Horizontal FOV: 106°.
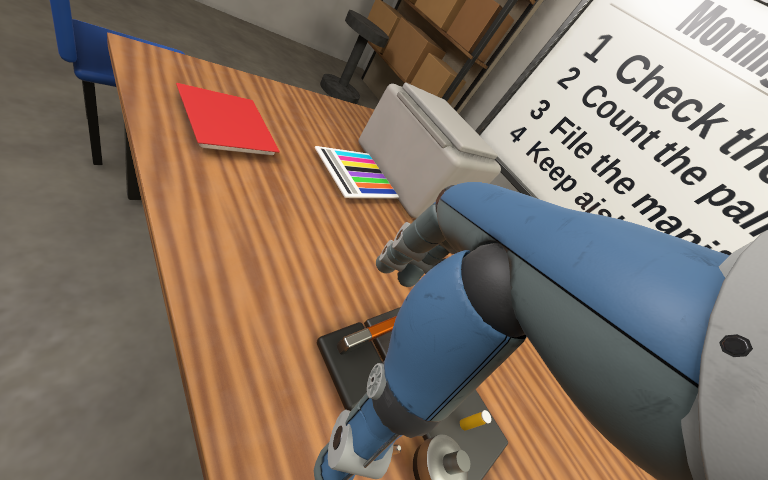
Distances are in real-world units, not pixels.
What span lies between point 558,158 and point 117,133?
111.82 inches

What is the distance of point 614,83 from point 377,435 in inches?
98.44

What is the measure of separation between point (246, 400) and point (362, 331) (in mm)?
273

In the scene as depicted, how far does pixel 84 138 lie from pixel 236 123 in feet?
3.980

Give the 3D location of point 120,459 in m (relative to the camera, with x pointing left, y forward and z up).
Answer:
(0.838, 0.929, -0.698)

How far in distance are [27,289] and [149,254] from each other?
0.379 metres

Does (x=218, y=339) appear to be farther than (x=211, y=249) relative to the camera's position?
No

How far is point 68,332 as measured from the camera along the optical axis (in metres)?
1.053

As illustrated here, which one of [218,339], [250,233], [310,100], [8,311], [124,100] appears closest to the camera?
[218,339]

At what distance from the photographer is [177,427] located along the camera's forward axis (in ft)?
3.419

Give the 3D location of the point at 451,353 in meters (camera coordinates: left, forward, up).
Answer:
(-0.026, 0.115, -0.045)

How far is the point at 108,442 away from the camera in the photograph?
0.938 m

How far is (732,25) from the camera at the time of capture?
4.927 feet

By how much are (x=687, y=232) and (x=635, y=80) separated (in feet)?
3.151

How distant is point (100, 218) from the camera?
1353 mm

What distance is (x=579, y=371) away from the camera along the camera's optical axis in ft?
0.245

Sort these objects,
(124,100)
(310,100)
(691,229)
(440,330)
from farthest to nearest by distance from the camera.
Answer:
(691,229), (310,100), (124,100), (440,330)

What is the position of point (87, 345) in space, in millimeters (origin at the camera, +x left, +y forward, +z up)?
(1073, 1057, -382)

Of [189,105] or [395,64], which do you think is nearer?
[189,105]

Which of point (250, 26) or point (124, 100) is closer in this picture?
point (124, 100)

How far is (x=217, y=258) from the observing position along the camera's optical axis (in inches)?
28.54

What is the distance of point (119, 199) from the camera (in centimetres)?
145.5

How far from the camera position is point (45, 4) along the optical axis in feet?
6.773
